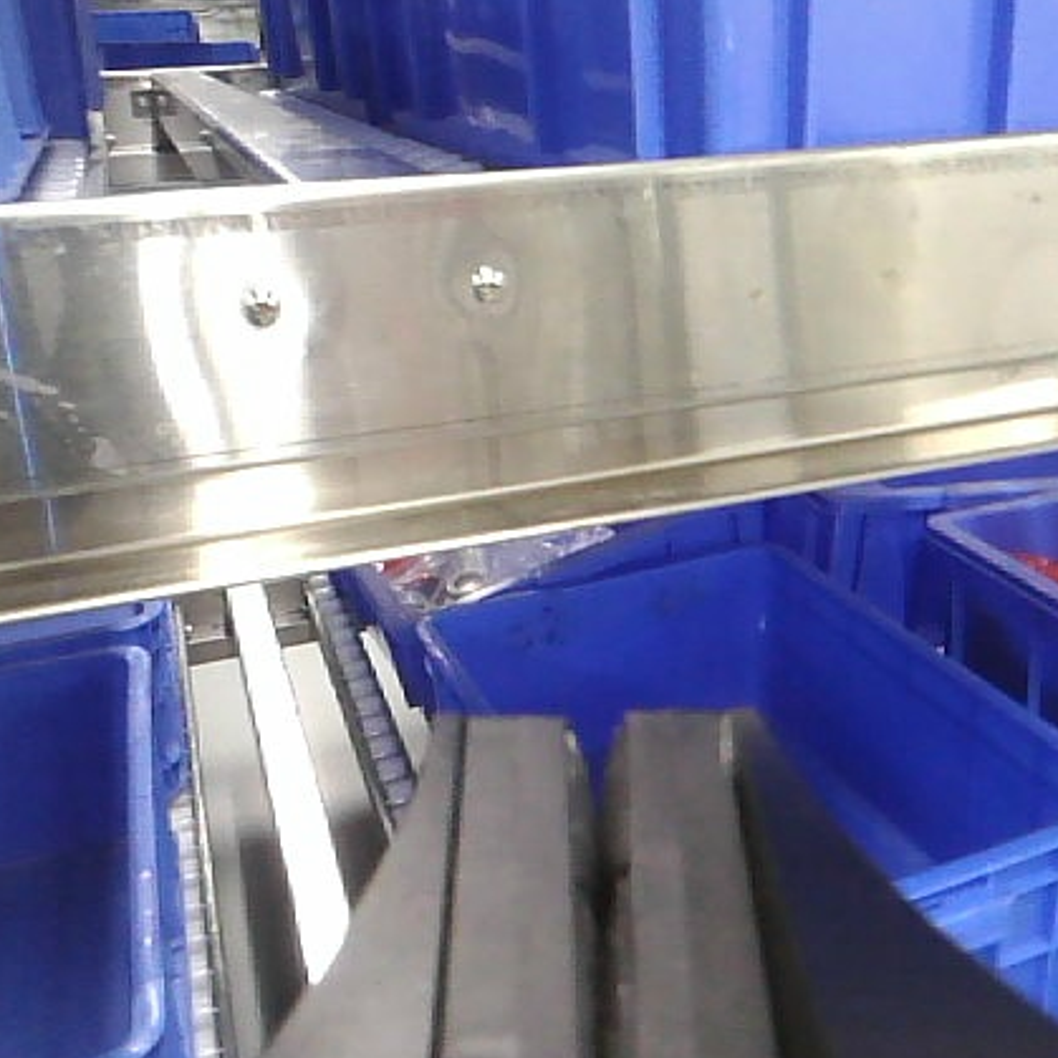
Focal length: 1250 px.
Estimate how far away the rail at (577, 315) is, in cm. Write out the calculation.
Actual size ≈ 9.8 cm
Edges: (566, 171), (594, 519)
Size in the image = √((594 - 566)² + (519 - 171)²) = 349 px
Depth = focal length × actual size / size in the image = 1250 × 9.8 / 349 = 35.1 cm
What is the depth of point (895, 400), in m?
0.385
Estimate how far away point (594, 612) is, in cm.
95.0
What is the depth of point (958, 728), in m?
0.836
